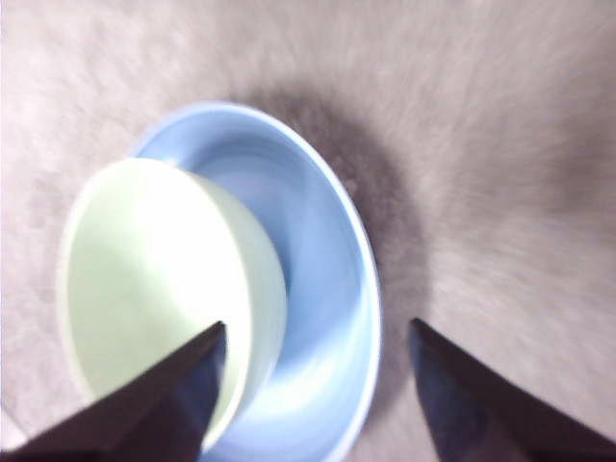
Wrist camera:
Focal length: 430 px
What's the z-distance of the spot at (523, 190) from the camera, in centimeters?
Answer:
The camera is 16.3cm from the spot at (523, 190).
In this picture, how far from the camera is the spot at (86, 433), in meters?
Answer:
Estimated at 0.071m.
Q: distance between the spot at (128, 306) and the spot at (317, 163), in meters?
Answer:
Roughly 0.143m in a straight line.
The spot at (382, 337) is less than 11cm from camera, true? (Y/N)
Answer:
N
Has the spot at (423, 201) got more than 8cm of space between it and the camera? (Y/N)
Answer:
Y
